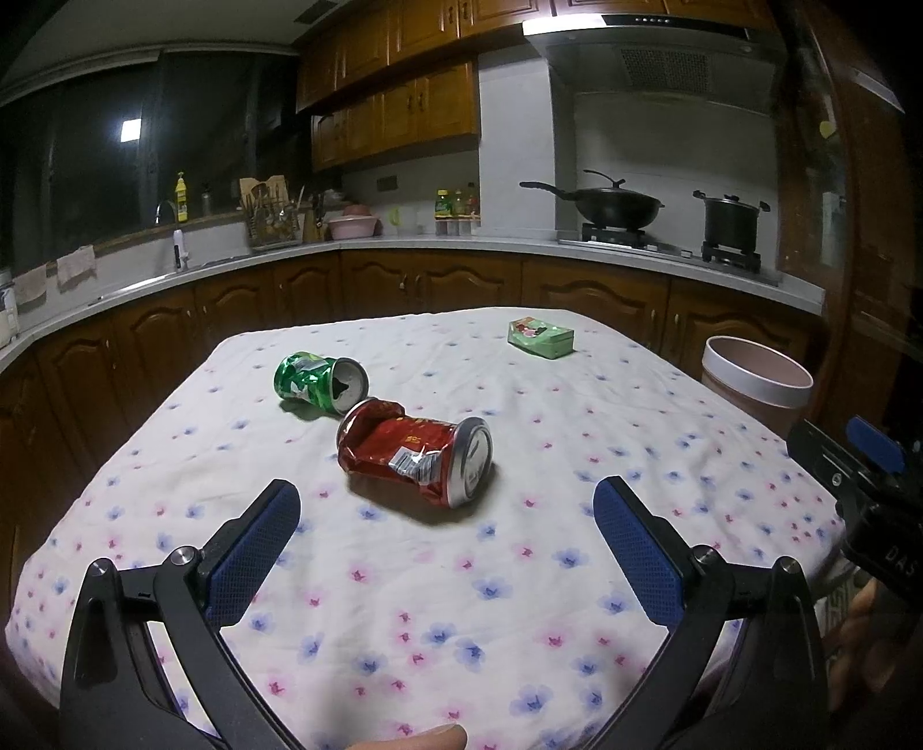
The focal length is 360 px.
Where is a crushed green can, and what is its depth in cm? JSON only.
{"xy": [321, 382], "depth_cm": 30.5}
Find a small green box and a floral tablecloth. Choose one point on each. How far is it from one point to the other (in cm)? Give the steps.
Small green box: pixel (541, 338), depth: about 46.0 cm
Floral tablecloth: pixel (461, 588), depth: about 16.1 cm
Offset across the image: about 20.1 cm
Depth offset = 46.0 - 16.1 = 29.9 cm
Straight-line distance = sqrt(offset across the image^2 + depth offset^2) = sqrt(20.1^2 + 29.9^2) = 36.0 cm
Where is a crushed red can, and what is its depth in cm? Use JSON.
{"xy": [416, 458], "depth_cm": 20.5}
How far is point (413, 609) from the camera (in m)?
0.15
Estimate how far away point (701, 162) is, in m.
0.95
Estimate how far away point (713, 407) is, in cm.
31.2
